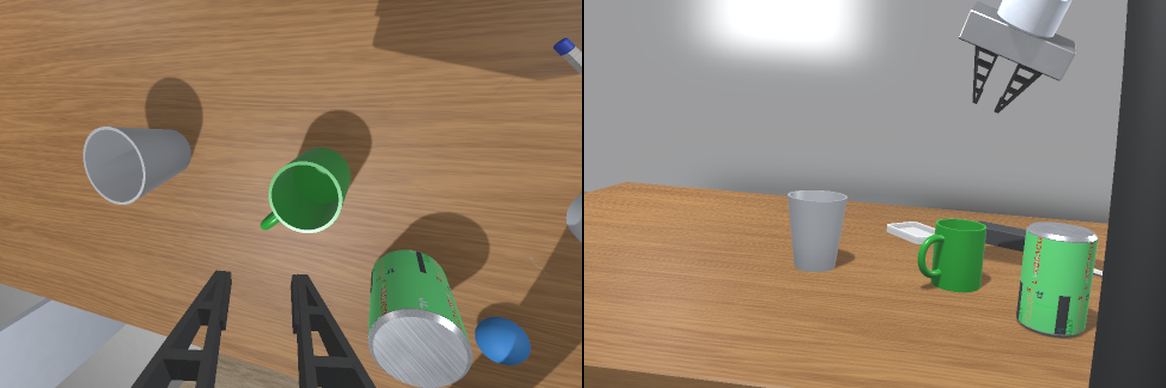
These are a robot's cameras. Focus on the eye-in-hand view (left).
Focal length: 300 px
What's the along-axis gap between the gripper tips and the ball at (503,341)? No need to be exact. Roughly 7 centimeters ahead of the tips.
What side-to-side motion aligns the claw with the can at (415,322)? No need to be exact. Something like 12 centimeters right.
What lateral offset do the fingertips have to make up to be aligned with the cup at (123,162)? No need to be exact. Should be 17 centimeters left.
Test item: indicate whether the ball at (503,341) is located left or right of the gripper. Confirmed: right.
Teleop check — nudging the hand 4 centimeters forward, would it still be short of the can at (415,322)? yep
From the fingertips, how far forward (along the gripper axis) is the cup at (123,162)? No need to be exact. 23 centimeters in the pointing direction.
